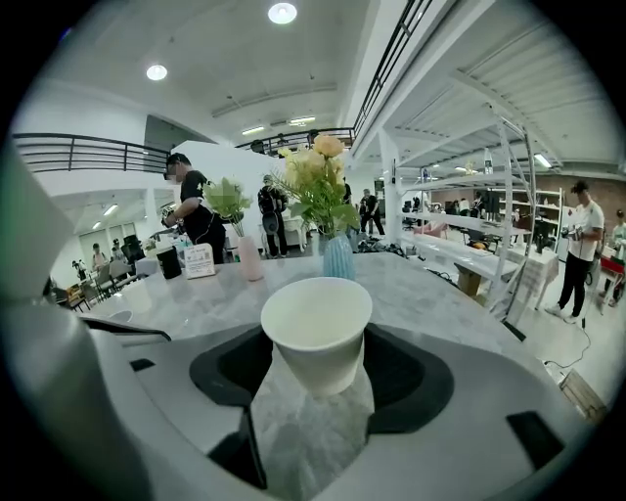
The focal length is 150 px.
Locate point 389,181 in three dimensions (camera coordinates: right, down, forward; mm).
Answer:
(1299, -1258, 2312)

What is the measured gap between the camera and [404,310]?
0.711 ft

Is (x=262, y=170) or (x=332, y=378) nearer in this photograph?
(x=332, y=378)

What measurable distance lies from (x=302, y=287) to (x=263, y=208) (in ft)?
9.691

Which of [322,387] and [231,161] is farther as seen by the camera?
[231,161]

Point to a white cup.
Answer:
[316,322]

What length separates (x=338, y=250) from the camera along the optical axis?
0.225 m

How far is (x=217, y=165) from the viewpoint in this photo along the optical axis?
113.99 inches

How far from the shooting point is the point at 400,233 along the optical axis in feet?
8.285

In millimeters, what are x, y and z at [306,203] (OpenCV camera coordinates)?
(-15, -78, 225)

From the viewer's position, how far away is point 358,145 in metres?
3.417

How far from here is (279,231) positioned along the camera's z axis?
2952mm

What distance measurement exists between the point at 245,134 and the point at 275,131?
124.3cm

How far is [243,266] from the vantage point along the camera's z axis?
38.7 cm

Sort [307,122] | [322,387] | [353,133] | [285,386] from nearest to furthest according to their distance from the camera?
[322,387] < [285,386] < [353,133] < [307,122]

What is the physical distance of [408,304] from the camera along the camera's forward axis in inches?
8.95

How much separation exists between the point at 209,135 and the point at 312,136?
402.3 cm

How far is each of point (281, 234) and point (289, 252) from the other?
1.618 ft
